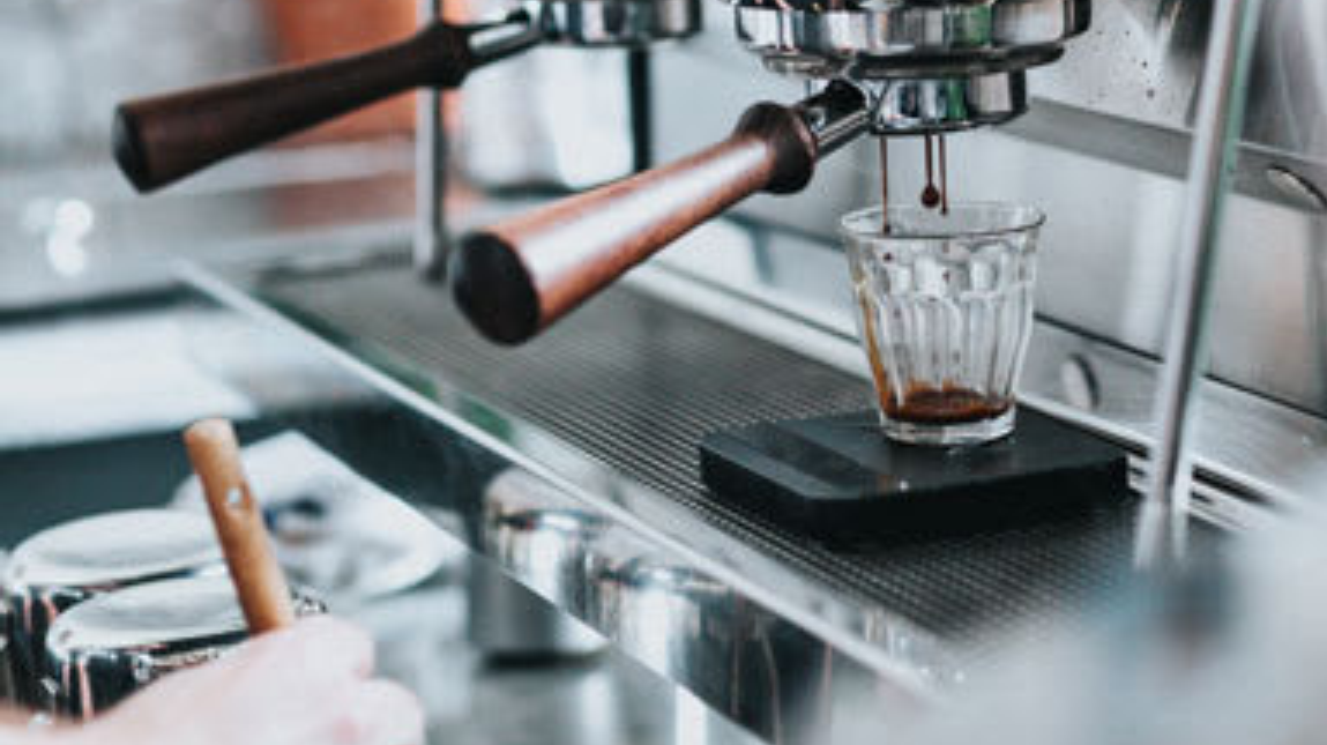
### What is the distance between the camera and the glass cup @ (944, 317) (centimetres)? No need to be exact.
The depth is 128cm.

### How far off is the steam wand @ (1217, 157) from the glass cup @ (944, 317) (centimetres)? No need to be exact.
Straight line: 19cm.

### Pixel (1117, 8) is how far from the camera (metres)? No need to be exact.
Roughly 1.36m from the viewpoint.

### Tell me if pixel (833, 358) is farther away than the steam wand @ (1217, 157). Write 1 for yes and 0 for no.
1

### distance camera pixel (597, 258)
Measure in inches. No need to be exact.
Roughly 44in.

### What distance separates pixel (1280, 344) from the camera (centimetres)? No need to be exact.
Maybe 131cm.

